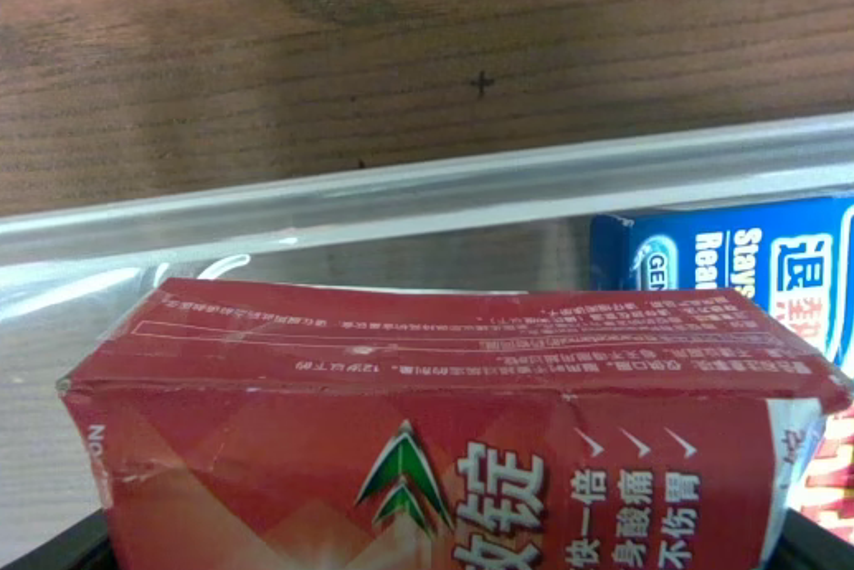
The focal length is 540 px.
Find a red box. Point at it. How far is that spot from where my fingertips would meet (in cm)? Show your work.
Where the fingertips would meet: at (423, 475), depth: about 9.5 cm
Red box: at (349, 435), depth: about 5.5 cm
Forward = object depth - fingertip depth = 5.5 - 9.5 = -4.0 cm
Right of the fingertips: about -0.7 cm
Down from the fingertips: about -1.8 cm
Total distance = sqrt(forward^2 + right^2 + down^2) = sqrt((-4.0)^2 + (-0.7)^2 + (-1.8)^2) = 4.4 cm
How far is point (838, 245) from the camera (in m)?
0.11
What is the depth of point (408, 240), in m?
0.14
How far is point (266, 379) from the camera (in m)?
0.06
